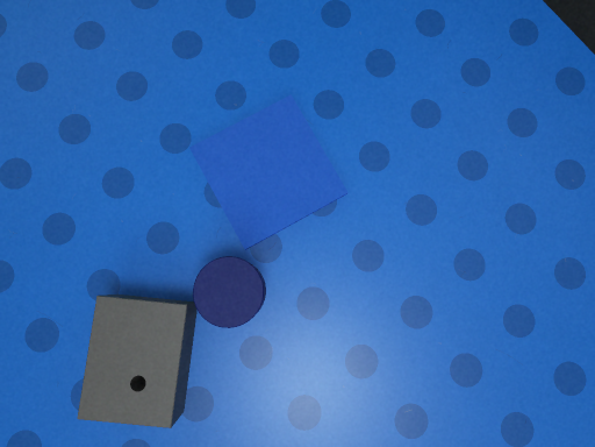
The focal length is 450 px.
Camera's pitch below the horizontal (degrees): 82
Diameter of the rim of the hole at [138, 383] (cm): 1.0
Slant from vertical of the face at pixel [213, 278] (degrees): 90
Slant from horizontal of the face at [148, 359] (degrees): 0
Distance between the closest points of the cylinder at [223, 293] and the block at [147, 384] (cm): 0.4
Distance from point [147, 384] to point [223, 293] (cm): 7.1
